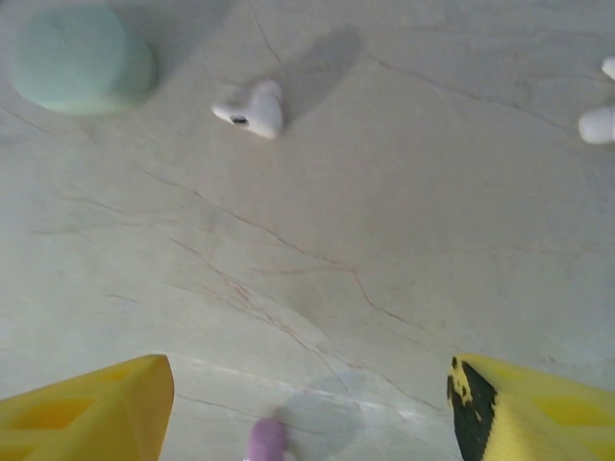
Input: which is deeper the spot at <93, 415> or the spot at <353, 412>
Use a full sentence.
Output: Comparing the spot at <93, 415> with the spot at <353, 412>, the object at greater depth is the spot at <353, 412>.
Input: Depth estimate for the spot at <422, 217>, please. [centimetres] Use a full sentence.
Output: The camera is separated from the spot at <422, 217> by 15 centimeters.
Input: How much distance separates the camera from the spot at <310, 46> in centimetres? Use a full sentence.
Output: From the lens, the spot at <310, 46> is about 16 centimeters away.
